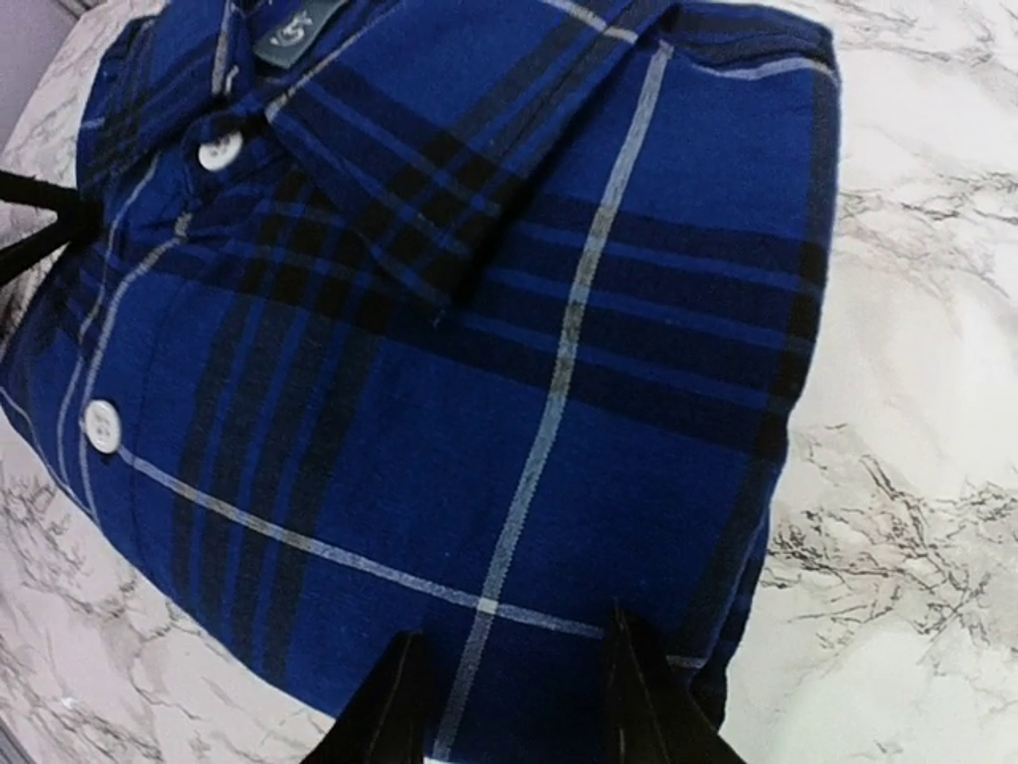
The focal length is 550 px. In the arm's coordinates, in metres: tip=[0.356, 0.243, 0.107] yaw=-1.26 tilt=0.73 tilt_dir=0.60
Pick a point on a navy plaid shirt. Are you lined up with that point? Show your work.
Navy plaid shirt: pixel (447, 366)
Going straight down, the gripper lands at: (502, 655)
Offset right in the picture ≈ -0.009 m
Offset up in the picture ≈ 0.056 m
Picture right, in the arm's axes = (cos(yaw), sin(yaw)) = (cos(-1.26), sin(-1.26)) = (0.306, -0.952)
Picture up, in the arm's axes = (-sin(yaw), cos(yaw)) = (0.952, 0.306)
Move = offset right × picture right + offset up × picture up = -0.009 × (0.306, -0.952) + 0.056 × (0.952, 0.306) = (0.051, 0.026) m
Goal = tip + move = (0.356, 0.243) + (0.051, 0.026) = (0.407, 0.269) m
Length of the move = √(0.051² + 0.026²) = 0.057 m
Lined up (within 0.02 m)? 0.057 ≥ 0.02, so no
